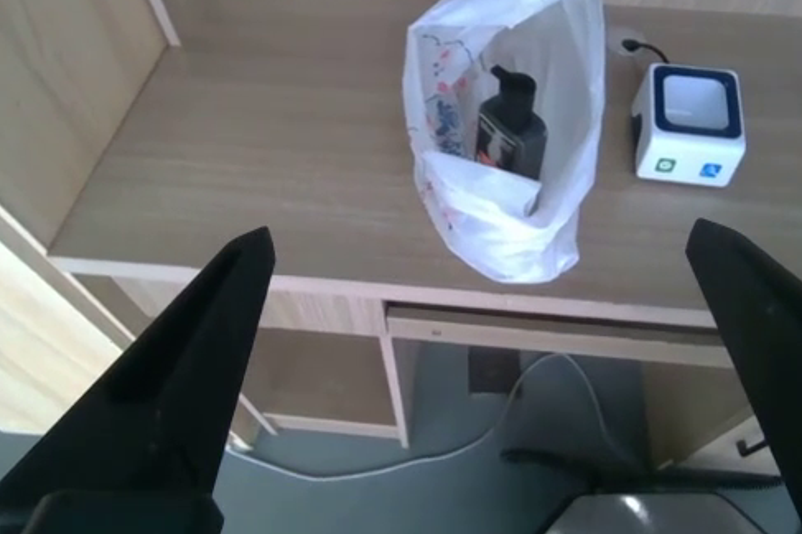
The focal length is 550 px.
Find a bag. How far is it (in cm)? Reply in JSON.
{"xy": [517, 18], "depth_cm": 63.4}
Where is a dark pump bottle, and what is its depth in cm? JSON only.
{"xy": [511, 137], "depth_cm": 48.5}
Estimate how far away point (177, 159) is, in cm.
60.1
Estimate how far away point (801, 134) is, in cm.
62.3
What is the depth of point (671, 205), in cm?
56.7
